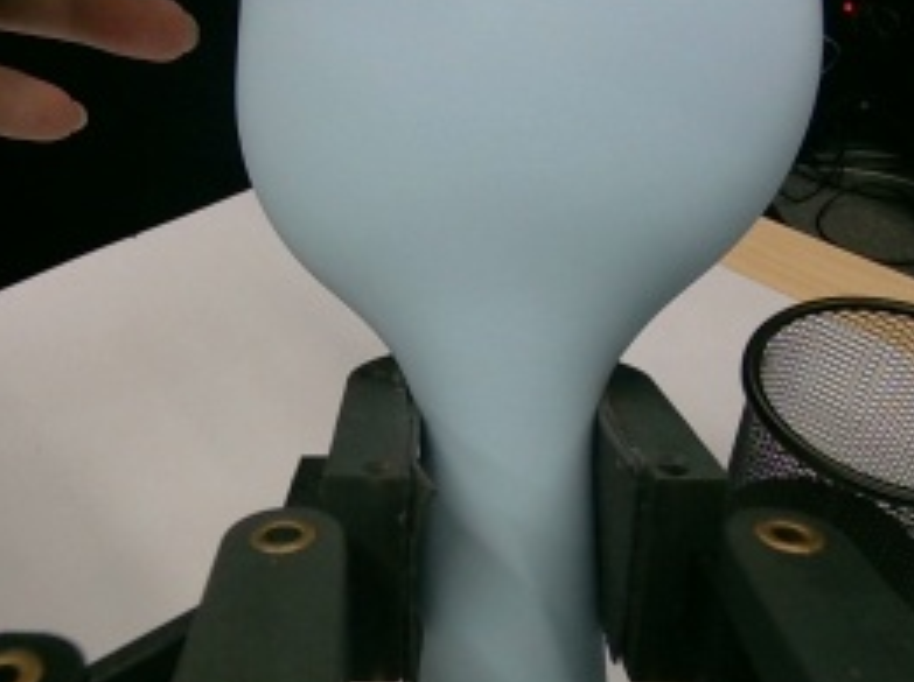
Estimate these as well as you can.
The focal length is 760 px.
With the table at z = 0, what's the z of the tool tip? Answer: about 181 mm
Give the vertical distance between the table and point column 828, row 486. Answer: about 89 mm
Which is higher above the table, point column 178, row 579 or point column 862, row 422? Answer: point column 862, row 422
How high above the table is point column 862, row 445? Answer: about 42 mm
